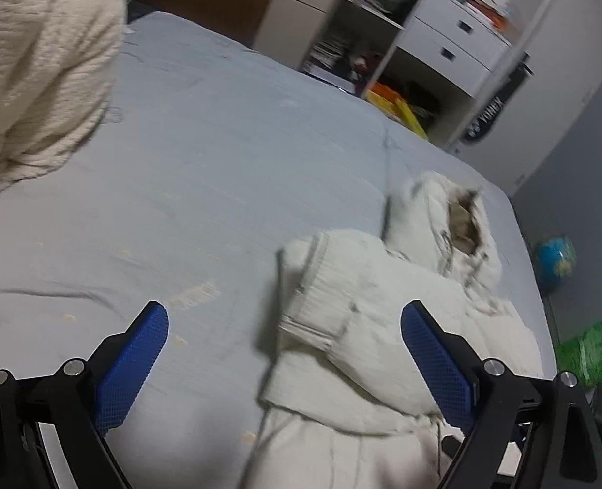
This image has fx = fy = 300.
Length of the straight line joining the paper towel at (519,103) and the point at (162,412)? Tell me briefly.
I can't spot any paper towel.

